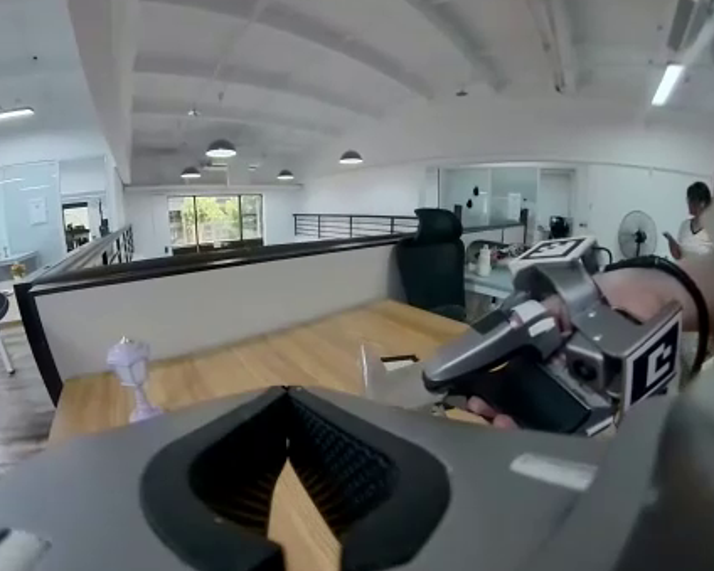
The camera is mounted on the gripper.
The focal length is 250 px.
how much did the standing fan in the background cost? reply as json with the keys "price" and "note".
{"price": null, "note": "can't tell the price of the fan from a photo"}
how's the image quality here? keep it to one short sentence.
it's bright enough to see the room, but the picture is a bit soft and has wide-angle distortion.
delta depth the point at (310, 344) vs the spot near (396, 376)? Roughly is fine.
Estimated 521 mm.
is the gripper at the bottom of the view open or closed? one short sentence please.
it looks at least partly open, since the wooden surface shows through a gap between its jaws.
